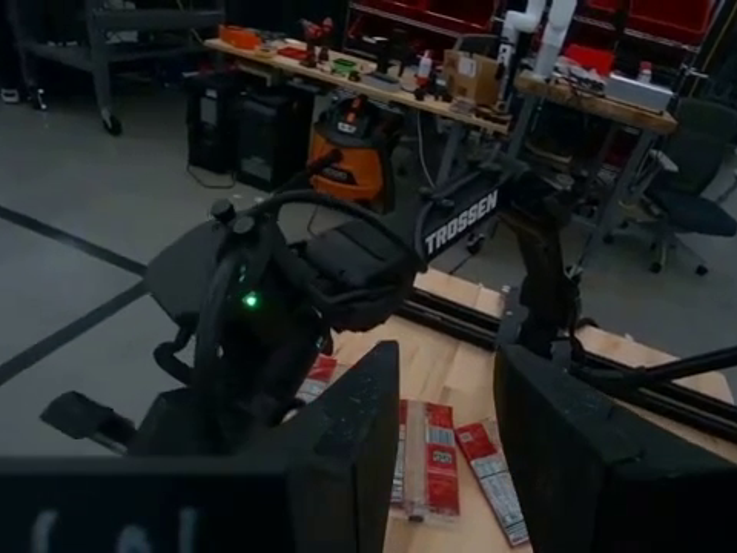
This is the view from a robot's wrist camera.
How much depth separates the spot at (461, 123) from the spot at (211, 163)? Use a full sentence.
The extra depth of the spot at (211, 163) over the spot at (461, 123) is 0.48 m.
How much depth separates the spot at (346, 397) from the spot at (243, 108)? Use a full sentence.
The extra depth of the spot at (243, 108) over the spot at (346, 397) is 3.21 m.
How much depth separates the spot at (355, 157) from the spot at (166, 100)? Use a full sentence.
The extra depth of the spot at (166, 100) over the spot at (355, 157) is 1.35 m.
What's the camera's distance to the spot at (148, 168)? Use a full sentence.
In this image, the depth of the spot at (148, 168) is roughly 3.35 m.
